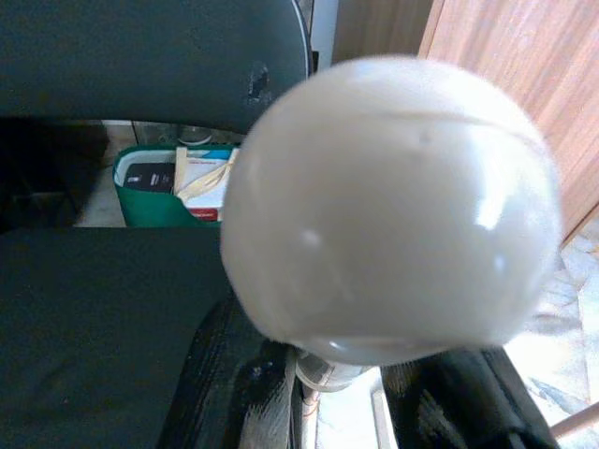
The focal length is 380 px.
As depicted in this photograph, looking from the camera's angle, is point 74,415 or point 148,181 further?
point 148,181

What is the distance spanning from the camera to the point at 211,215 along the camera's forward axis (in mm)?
807

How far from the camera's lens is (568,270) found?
3.573 feet

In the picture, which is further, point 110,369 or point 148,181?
point 148,181

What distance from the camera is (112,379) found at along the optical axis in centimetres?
37.6

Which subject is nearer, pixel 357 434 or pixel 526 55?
pixel 526 55

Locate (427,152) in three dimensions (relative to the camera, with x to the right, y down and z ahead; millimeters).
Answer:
(22, -13, 66)

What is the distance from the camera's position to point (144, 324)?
16.60 inches

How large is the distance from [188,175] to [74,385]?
562mm

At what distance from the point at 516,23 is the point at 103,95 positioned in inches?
22.94

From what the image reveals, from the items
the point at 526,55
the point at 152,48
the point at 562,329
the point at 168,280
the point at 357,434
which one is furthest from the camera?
the point at 562,329

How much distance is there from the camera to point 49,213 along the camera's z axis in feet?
2.981

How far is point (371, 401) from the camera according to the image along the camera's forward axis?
795 mm

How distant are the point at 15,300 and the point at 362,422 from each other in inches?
25.28

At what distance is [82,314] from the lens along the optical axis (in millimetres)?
424

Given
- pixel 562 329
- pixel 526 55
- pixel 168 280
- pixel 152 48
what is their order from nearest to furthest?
1. pixel 152 48
2. pixel 168 280
3. pixel 526 55
4. pixel 562 329

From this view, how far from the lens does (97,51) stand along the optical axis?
342mm

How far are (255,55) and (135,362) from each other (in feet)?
1.077

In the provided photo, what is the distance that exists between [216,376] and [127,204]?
829 millimetres

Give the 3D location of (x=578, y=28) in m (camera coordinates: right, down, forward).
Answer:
(0.432, -0.309, 0.589)

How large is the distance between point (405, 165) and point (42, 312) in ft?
1.586

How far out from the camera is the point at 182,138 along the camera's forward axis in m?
0.960

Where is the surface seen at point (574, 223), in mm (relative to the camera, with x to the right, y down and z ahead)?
(703, -8, 973)
